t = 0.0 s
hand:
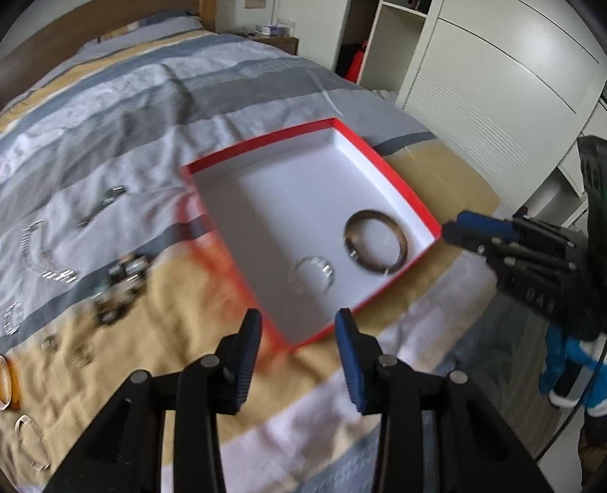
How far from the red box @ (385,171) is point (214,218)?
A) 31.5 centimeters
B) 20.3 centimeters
B)
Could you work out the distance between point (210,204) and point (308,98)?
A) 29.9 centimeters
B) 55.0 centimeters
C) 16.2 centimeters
A)
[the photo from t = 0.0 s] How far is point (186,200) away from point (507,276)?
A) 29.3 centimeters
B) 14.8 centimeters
A)
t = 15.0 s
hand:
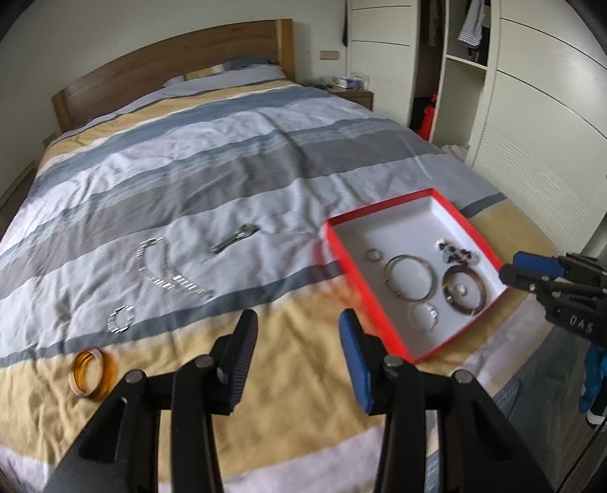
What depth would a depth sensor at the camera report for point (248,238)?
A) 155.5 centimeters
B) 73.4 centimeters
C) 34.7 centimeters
C)
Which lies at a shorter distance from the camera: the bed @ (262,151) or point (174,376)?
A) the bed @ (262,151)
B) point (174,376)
B)
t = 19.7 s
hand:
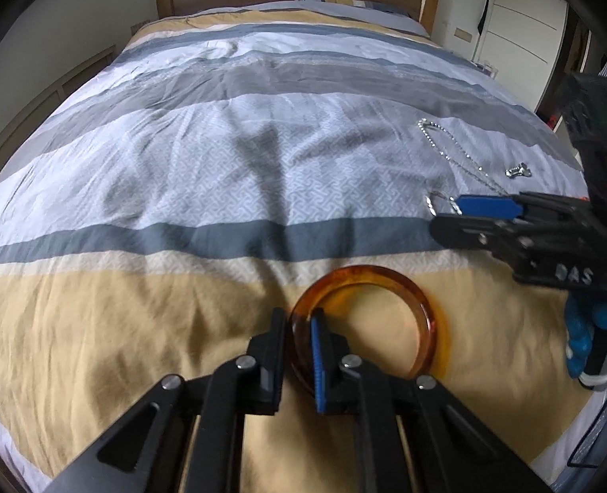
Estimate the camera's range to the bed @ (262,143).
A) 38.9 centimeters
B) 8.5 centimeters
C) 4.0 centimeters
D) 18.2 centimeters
D)
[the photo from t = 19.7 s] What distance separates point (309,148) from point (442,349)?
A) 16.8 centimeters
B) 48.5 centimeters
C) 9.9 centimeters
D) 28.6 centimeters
A)
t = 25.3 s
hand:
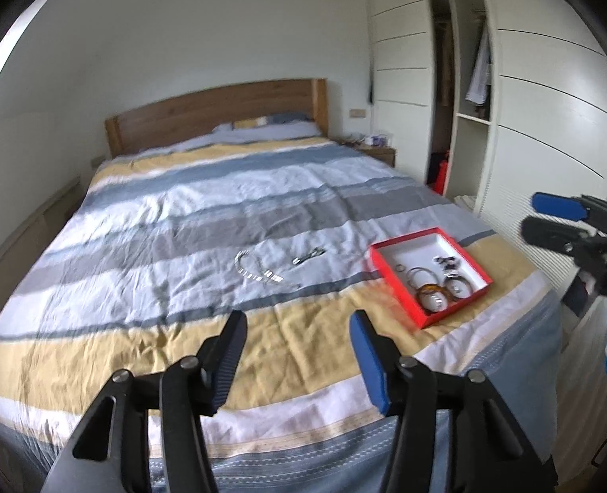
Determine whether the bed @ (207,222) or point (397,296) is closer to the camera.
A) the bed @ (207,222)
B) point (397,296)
B)
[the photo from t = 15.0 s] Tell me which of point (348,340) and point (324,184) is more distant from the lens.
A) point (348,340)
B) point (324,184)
B)
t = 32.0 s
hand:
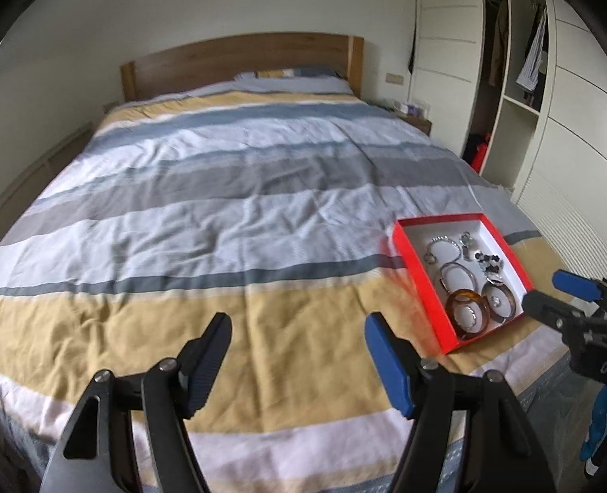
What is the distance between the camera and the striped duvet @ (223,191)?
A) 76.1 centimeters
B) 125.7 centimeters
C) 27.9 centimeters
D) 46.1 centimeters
D)
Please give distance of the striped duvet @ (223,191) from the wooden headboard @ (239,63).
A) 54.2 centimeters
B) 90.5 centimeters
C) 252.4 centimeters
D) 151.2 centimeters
D)
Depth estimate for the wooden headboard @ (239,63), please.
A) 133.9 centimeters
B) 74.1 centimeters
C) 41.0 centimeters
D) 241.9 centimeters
A)
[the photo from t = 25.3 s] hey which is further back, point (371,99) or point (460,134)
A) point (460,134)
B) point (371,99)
B)
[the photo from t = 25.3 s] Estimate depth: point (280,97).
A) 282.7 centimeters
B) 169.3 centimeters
B)
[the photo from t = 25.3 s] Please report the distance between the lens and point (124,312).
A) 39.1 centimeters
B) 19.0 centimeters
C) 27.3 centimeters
A)
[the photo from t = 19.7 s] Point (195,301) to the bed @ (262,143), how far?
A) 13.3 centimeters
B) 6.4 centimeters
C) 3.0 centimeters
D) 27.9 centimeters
A)
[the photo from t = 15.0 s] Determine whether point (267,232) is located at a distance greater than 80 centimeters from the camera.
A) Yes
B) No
B)
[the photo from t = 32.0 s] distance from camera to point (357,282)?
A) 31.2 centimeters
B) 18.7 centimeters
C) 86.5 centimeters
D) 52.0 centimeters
A)
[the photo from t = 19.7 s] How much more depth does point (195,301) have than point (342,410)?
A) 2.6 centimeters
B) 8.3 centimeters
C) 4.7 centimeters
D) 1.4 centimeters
C)
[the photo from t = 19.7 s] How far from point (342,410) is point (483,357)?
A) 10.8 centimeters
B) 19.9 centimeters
A)
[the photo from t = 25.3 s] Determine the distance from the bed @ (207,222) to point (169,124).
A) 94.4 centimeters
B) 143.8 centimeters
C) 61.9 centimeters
B)
